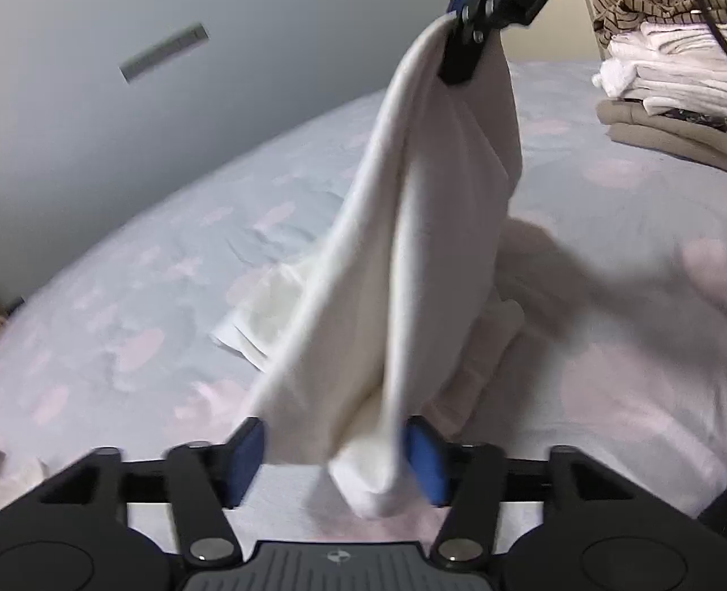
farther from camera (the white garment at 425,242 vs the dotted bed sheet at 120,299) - the dotted bed sheet
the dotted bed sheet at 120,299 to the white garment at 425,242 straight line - 0.58 m
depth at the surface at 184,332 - 0.42 m
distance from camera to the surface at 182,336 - 0.41 m
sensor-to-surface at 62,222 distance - 1.60 m
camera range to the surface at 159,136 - 1.66 m
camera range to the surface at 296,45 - 1.76 m
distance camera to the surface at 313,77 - 1.85 m
